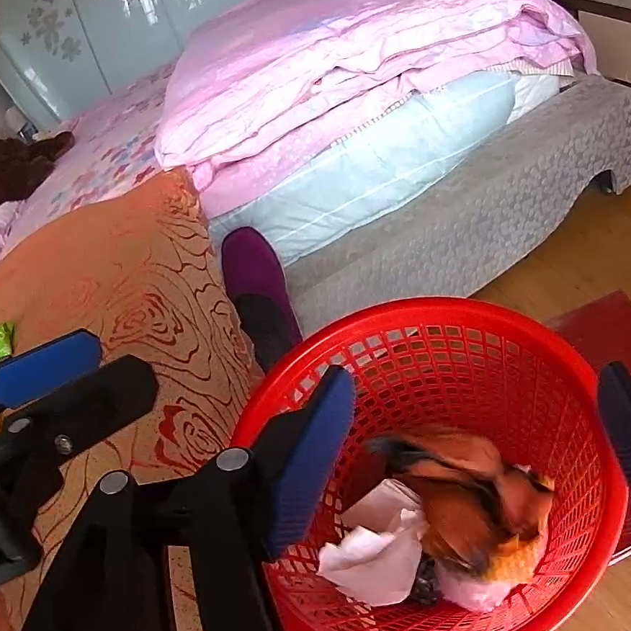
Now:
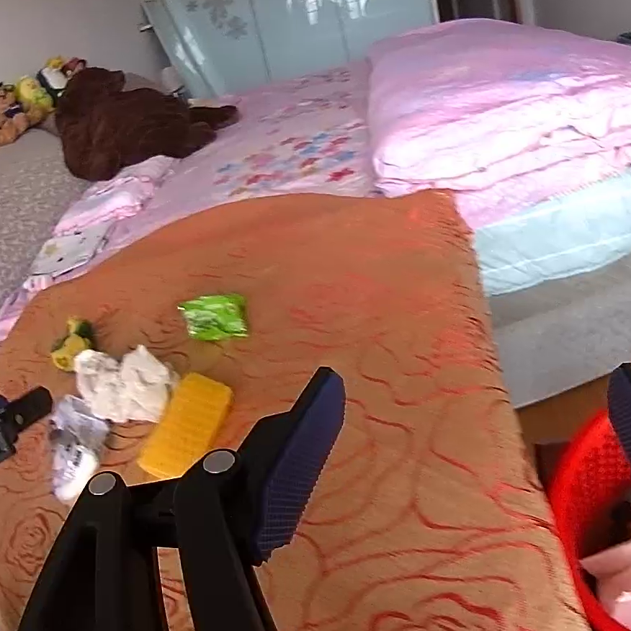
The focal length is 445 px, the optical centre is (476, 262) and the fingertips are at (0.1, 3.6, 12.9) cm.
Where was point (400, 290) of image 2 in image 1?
[107, 281]
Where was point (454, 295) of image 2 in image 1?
[144, 274]
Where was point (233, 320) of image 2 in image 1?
[3, 347]
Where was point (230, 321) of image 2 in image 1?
[0, 348]
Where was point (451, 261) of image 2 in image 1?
[155, 240]
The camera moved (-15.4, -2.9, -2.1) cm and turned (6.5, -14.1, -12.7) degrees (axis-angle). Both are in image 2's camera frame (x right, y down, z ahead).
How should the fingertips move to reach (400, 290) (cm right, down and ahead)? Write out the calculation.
In image 1: (107, 281)
Lens distortion: too large to triangulate
Depth ≈ 33.2 cm
Right of the camera = (x − centre x) × depth ÷ focal length = (400 − 476) × 33.2 ÷ 445 = -5.7 cm
Down from the camera = (y − centre y) × depth ÷ focal length = (290 − 262) × 33.2 ÷ 445 = 2.1 cm
From the fingertips = (right, down, depth) − fingertips = (-5.7, 2.1, 33.2) − (0.1, 3.6, 12.9) = (-5.8, -1.5, 20.3) cm
Between the fingers? no
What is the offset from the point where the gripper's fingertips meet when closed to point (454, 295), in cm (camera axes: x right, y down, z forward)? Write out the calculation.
In image 1: (144, 274)
Lens distortion: too large to triangulate
Depth ≈ 32.2 cm
Right of the camera = (x − centre x) × depth ÷ focal length = (454 − 476) × 32.2 ÷ 445 = -1.6 cm
Down from the camera = (y − centre y) × depth ÷ focal length = (295 − 262) × 32.2 ÷ 445 = 2.4 cm
From the fingertips = (right, down, depth) − fingertips = (-1.6, 2.4, 32.2) − (0.1, 3.6, 12.9) = (-1.7, -1.2, 19.3) cm
Between the fingers? no
